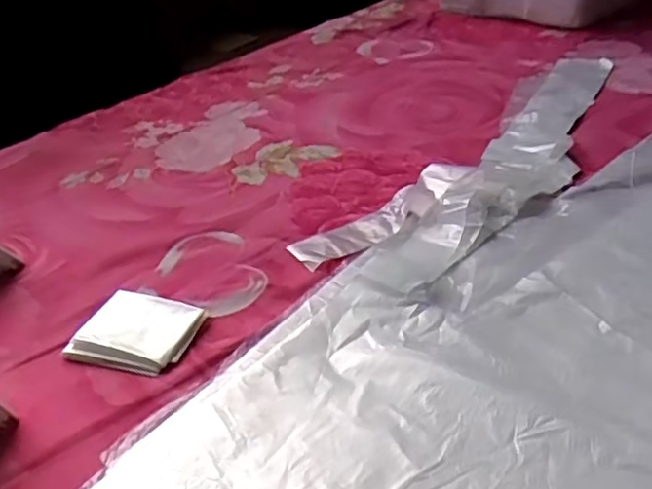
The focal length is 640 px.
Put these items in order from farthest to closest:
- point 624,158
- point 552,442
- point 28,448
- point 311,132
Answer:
point 311,132 > point 624,158 > point 28,448 > point 552,442

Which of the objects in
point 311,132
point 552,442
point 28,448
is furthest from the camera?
point 311,132

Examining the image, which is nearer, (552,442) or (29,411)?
(552,442)

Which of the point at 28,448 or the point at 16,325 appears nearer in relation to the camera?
the point at 28,448

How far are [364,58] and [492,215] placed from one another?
478 millimetres

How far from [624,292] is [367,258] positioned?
0.659 ft

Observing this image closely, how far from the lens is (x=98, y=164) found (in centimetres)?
76.5

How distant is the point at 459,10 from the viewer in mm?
1116

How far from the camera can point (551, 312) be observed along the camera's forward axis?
475 millimetres

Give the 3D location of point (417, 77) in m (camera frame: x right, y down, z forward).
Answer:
(0.128, -0.234, 0.895)

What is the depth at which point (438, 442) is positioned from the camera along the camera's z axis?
39.4cm

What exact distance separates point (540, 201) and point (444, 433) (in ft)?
0.92

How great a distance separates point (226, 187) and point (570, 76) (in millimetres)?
486

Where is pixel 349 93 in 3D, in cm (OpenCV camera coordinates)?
(3.1, -20.3, 85.4)

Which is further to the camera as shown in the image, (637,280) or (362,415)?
(637,280)

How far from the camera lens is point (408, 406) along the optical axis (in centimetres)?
41.7

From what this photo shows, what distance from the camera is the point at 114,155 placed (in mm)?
783

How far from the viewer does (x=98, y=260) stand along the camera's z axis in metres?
0.60

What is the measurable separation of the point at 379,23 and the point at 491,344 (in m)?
0.80

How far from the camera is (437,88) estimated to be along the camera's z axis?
0.86 m

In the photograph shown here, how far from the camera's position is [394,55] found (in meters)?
0.97

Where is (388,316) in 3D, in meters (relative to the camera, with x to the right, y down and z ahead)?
(0.047, 0.054, 0.483)

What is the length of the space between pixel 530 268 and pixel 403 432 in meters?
0.19
